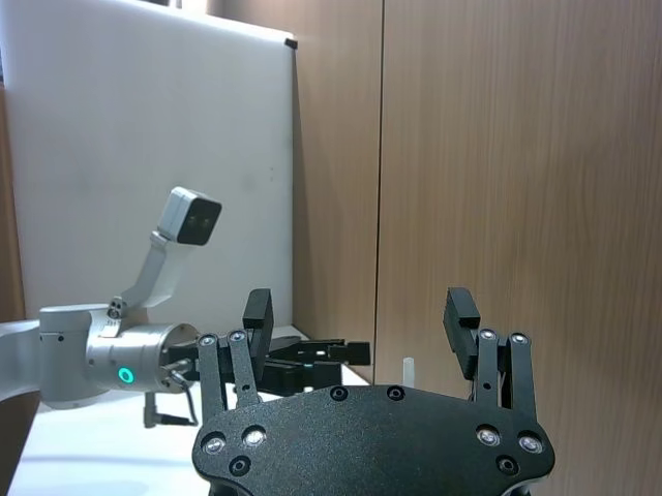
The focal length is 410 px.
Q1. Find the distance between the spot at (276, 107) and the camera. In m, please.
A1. 0.885 m.

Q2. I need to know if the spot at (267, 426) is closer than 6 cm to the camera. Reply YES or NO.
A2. NO.

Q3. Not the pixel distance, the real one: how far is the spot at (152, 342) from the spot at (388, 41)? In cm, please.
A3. 51.5 cm.

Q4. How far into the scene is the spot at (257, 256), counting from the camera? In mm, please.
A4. 936 mm.

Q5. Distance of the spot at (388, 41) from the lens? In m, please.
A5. 0.591 m.

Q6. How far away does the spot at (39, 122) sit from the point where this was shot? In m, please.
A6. 0.693 m.

